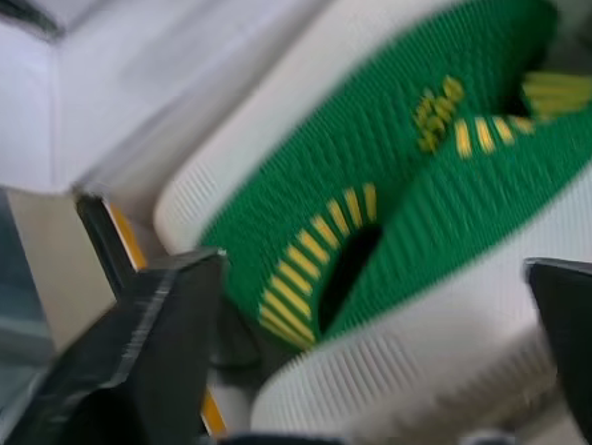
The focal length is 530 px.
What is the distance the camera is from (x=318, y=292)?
153 millimetres

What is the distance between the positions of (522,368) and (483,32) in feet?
0.300

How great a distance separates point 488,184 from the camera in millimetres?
131

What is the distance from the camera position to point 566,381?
0.086 meters

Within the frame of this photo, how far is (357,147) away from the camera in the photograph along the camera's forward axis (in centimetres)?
14.9

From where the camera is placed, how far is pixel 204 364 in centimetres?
8.5

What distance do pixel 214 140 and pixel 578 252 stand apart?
4.13 inches

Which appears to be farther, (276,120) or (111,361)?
(276,120)

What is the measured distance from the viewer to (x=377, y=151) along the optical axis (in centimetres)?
14.8

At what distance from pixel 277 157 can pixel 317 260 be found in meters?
0.032

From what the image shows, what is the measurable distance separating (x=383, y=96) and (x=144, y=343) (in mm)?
105

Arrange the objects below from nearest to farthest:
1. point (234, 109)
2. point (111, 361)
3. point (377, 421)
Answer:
point (111, 361)
point (377, 421)
point (234, 109)

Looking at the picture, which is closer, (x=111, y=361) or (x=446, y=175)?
(x=111, y=361)

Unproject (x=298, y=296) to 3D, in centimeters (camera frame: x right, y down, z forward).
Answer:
(0.1, 2.2, 15.4)

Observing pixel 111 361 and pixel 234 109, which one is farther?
pixel 234 109

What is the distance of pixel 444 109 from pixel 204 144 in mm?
73

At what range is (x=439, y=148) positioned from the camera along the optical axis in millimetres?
144

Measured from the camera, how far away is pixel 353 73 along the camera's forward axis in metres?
0.147

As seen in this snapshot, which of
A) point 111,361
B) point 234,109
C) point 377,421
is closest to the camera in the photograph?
point 111,361

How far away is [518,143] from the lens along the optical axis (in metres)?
0.134

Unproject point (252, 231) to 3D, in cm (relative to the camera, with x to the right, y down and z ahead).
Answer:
(-1.3, 0.3, 15.6)

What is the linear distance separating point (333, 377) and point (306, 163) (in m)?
0.060

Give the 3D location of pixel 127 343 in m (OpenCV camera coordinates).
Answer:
(-0.020, 0.015, 0.064)
